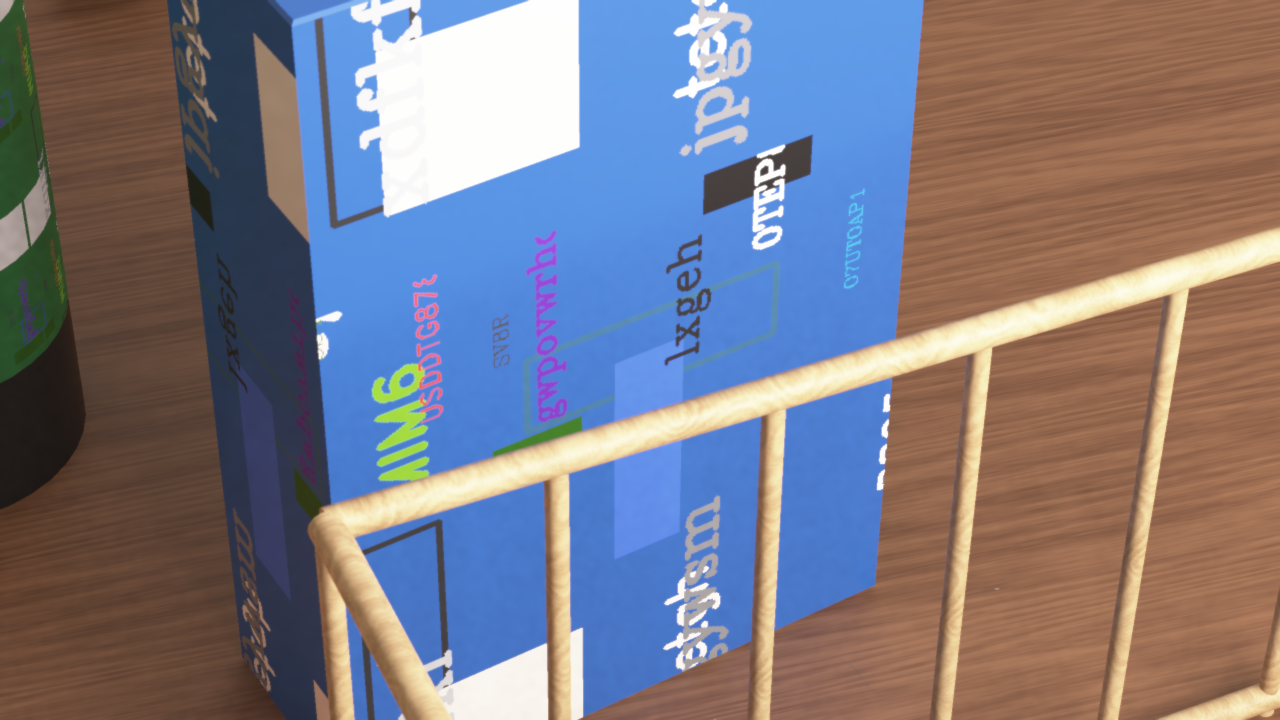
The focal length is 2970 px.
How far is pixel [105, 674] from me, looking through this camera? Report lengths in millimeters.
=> Pixel [105, 674] lies at roughly 719 millimetres from the camera.
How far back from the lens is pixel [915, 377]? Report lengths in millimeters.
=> The distance from the camera to pixel [915, 377] is 804 millimetres.
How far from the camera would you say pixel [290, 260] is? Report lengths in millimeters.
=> The z-distance from the camera to pixel [290, 260] is 588 millimetres.
